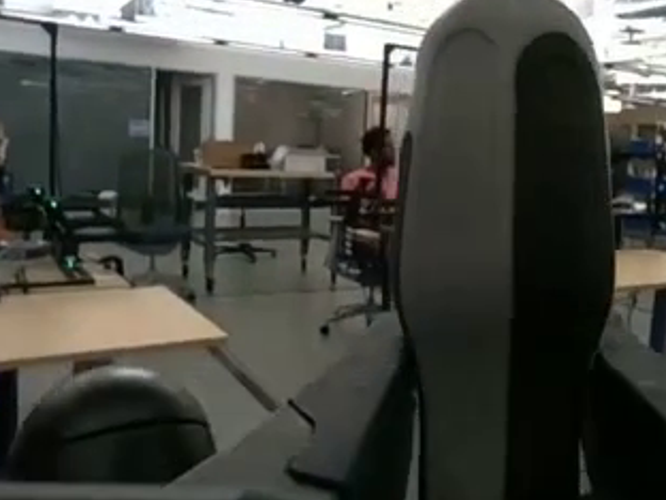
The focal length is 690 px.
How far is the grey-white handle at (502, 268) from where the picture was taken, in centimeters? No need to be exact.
About 8 cm

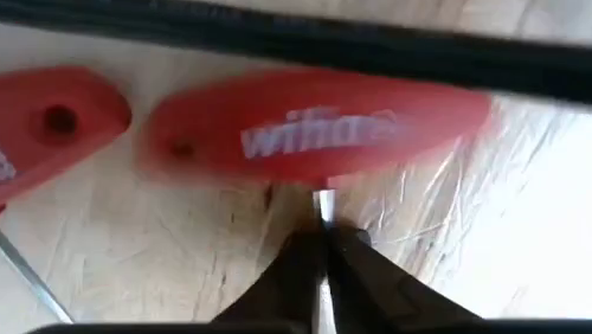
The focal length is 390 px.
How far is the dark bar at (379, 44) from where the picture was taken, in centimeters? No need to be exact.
About 7 cm

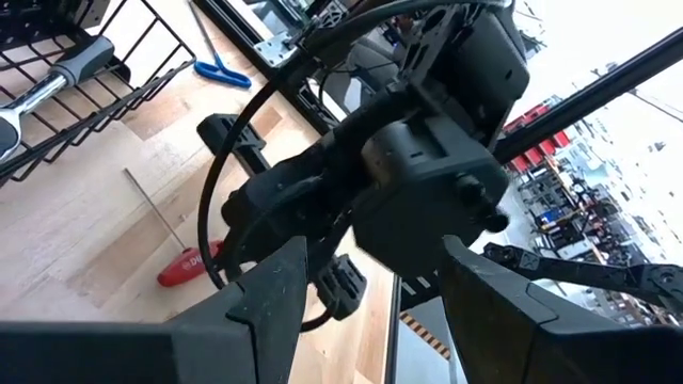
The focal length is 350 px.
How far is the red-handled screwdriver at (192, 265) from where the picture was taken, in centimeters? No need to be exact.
About 31 cm

